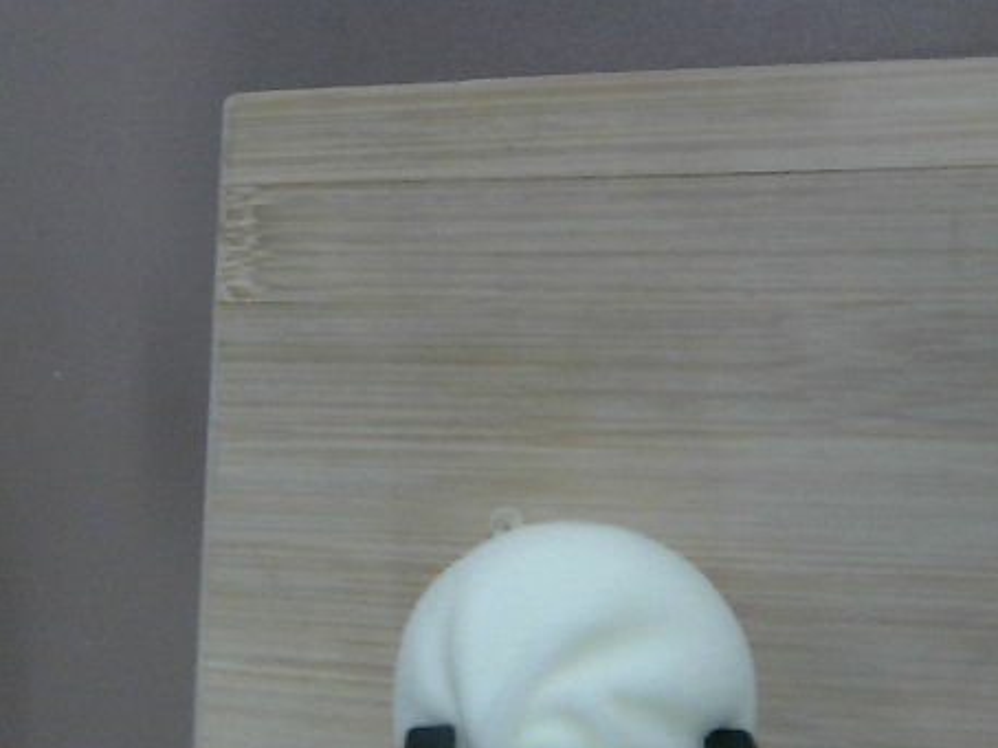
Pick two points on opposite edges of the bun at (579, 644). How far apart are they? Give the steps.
Real size ≈ 5.3 cm
Endpoints: (401, 644), (748, 644)
Size in pixels = 748 - 401 = 347 px
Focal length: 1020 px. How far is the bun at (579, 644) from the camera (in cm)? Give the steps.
Depth = focal length · real size / size in pixels = 1020 · 5.3 / 347 = 15.6 cm
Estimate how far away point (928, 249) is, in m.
0.173
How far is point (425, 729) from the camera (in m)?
0.146
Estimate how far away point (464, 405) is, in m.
0.184
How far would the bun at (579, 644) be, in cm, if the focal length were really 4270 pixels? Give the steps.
Depth = focal length · real size / size in pixels = 4270 · 5.3 / 347 = 65.2 cm
